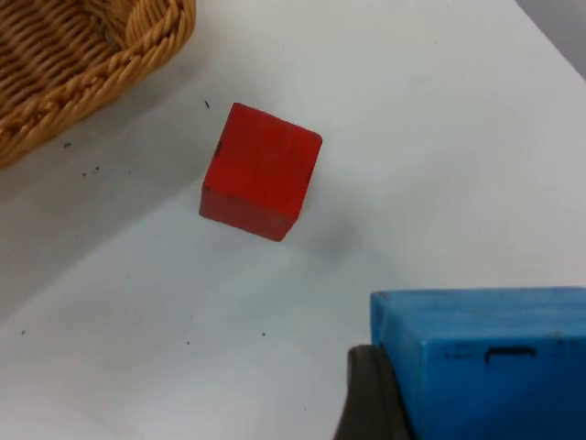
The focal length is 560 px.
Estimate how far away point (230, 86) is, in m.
0.342
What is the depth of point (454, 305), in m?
0.112
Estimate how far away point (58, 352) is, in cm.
28.4
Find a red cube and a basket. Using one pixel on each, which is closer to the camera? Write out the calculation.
Red cube: at (265, 156), depth ≈ 28.0 cm
Basket: at (71, 54), depth ≈ 31.8 cm
Depths: 28.0 < 31.8
Answer: red cube
